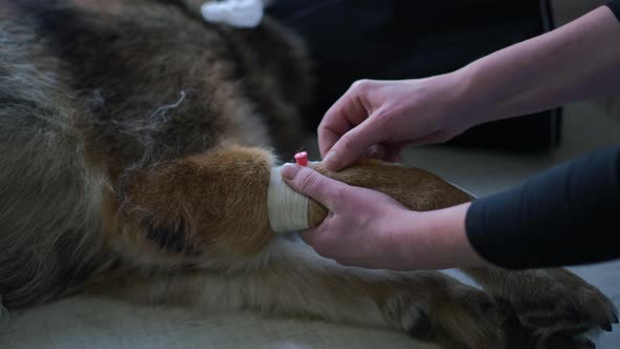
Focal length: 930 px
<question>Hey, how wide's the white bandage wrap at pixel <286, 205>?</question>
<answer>3.5 cm</answer>
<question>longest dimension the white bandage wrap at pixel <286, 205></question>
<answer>5.8 cm</answer>
